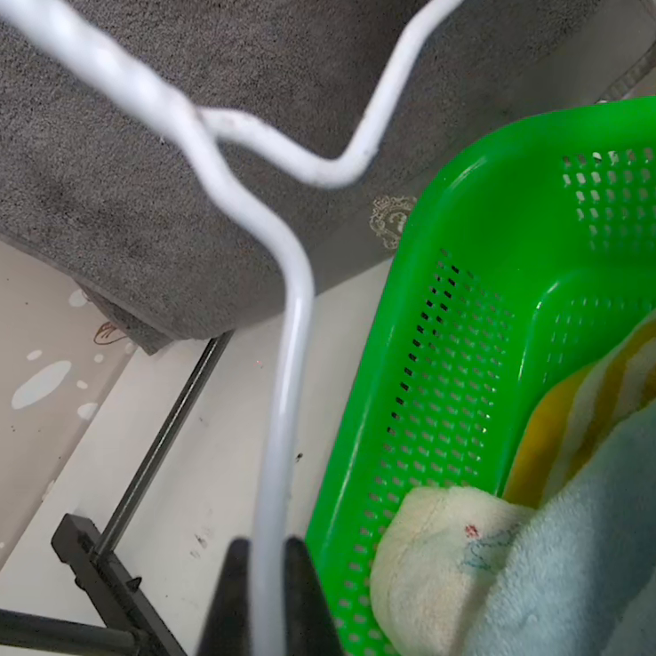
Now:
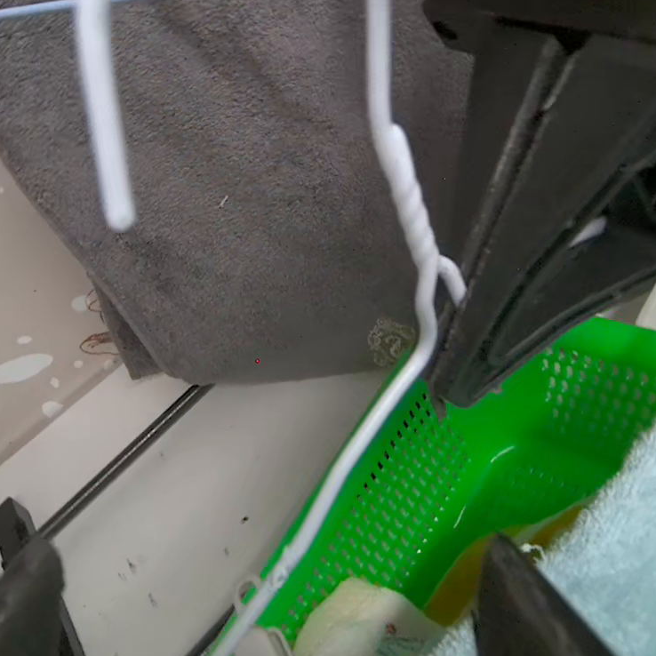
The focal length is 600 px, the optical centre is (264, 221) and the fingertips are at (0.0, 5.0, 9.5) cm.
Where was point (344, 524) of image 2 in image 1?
[390, 432]
